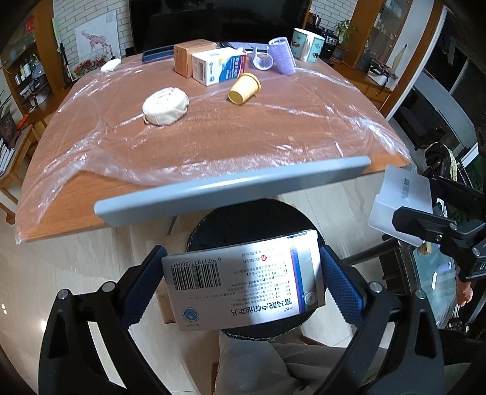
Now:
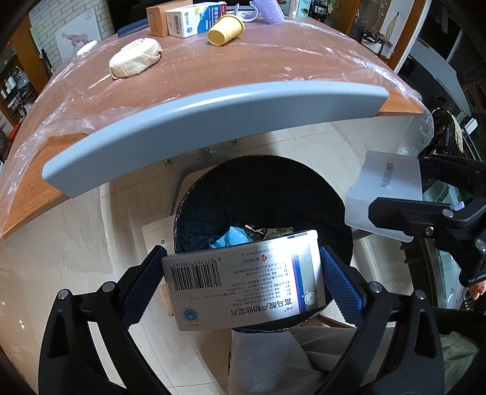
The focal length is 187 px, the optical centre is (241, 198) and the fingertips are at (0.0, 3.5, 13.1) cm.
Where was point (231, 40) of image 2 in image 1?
[248, 99]
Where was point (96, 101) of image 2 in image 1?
[131, 144]
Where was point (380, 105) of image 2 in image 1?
[363, 171]
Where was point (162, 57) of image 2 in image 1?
[188, 110]
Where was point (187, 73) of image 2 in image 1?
[211, 136]
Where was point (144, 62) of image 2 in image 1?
[174, 116]
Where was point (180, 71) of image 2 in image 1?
[205, 132]
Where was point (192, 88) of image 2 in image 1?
[216, 154]
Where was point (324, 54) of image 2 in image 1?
[325, 117]
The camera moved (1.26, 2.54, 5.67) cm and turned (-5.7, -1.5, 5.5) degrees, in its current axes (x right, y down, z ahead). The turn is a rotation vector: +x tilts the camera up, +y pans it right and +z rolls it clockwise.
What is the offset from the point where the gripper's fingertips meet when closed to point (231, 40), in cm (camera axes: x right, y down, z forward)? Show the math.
Match in image 1: (248, 99)
Lens distortion: too large to triangulate
Estimated depth ≈ 16.8 cm
Right of the camera ≈ -1.1 cm
Down from the camera ≈ -19.4 cm
From the fingertips = (right, down, depth) − fingertips = (-1.1, -19.4, 16.8) − (0.0, 3.5, 13.1) = (-1.1, -22.9, 3.7) cm
Between the fingers? no
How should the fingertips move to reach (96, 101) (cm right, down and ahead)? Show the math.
Match in image 1: (131, 144)
Lens distortion: too large to triangulate
Estimated depth ≈ 11.9 cm
Right of the camera ≈ -13.7 cm
Down from the camera ≈ -9.2 cm
From the fingertips = (right, down, depth) − fingertips = (-13.7, -9.2, 11.9) − (0.0, 3.5, 13.1) = (-13.7, -12.7, -1.2) cm
Between the fingers? no
